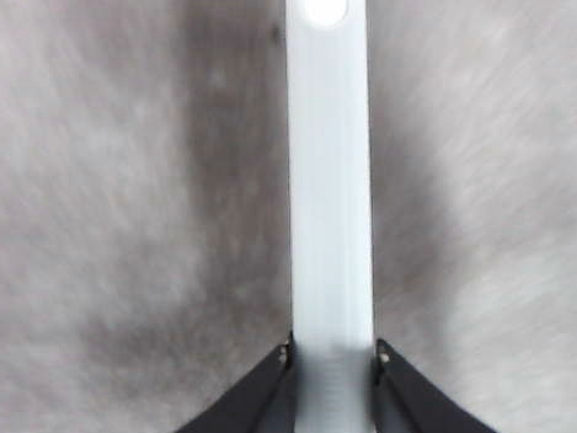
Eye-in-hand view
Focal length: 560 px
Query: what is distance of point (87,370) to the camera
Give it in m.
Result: About 0.147 meters
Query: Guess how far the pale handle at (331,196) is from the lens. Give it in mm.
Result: About 116 millimeters
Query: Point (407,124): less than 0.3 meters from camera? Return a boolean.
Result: True
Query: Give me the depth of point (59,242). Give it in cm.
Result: About 15.1 centimeters
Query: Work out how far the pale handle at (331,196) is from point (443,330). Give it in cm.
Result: About 6.3 centimeters
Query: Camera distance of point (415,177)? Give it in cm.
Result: About 15.9 centimeters
